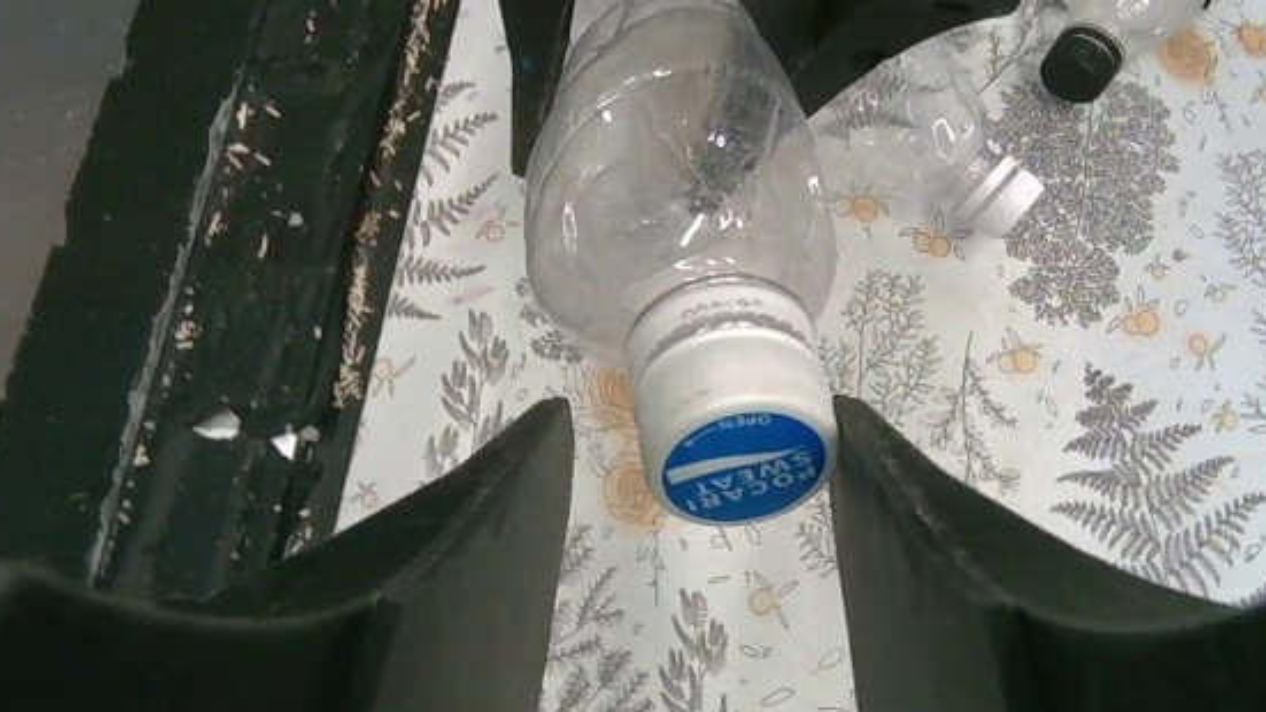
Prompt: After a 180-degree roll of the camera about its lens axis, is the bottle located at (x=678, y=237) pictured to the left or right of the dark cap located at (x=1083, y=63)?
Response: right

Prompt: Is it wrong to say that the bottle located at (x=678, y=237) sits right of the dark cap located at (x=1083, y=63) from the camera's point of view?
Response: yes

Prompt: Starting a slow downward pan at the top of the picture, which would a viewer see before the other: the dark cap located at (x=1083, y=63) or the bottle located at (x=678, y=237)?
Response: the dark cap

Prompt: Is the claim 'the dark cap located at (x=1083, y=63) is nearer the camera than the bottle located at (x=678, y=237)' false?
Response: yes

